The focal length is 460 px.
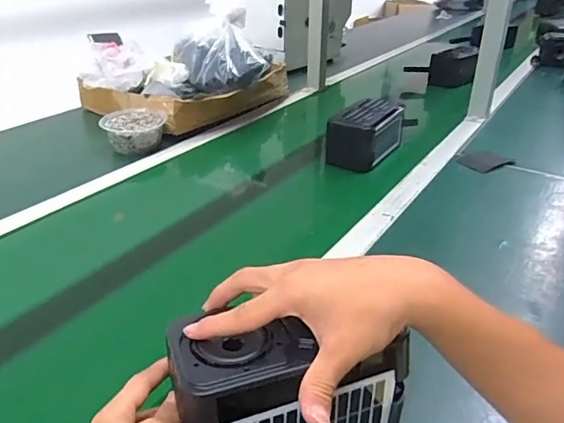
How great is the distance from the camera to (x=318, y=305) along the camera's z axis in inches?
12.65

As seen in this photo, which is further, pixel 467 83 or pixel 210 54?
pixel 467 83

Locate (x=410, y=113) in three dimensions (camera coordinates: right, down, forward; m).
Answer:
(0.388, -0.301, 1.411)

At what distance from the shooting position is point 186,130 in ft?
3.17

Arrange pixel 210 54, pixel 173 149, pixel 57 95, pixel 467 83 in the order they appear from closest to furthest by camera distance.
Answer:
pixel 173 149, pixel 210 54, pixel 467 83, pixel 57 95

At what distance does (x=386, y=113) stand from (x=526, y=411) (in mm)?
627

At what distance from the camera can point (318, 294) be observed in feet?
1.05

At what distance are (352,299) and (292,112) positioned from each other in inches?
43.72

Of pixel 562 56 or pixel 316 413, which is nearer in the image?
pixel 316 413

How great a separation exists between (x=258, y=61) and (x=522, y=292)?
67.2 centimetres

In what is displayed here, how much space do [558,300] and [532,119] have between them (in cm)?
67.1

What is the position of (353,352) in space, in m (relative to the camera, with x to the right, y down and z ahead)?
(0.045, 0.090, 0.315)

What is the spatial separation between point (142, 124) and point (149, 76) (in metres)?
0.24

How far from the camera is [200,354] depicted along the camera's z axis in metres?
0.34

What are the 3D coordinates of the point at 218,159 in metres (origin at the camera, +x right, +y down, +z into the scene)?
(-0.146, -0.119, 1.026)

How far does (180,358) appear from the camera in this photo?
33.5cm

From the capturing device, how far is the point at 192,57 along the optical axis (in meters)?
1.06

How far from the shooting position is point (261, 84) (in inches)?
43.03

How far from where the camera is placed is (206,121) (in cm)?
98.2

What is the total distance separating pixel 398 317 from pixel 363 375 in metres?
0.07

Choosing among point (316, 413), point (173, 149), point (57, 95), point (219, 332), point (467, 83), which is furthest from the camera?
point (57, 95)

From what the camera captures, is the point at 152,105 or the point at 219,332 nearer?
the point at 219,332

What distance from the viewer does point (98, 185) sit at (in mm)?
785
